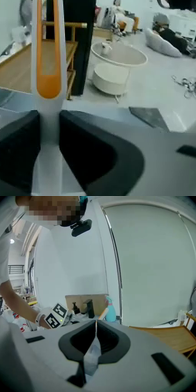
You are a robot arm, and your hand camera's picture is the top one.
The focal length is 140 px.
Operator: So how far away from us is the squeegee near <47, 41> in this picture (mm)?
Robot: 823 mm
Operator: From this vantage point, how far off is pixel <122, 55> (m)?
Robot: 1.647 m
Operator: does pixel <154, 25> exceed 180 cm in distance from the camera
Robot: yes
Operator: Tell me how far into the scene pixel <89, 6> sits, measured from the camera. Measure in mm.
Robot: 905 mm
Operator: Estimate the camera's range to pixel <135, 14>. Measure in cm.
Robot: 398.1 cm
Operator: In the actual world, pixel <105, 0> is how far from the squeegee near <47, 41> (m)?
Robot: 3.776 m
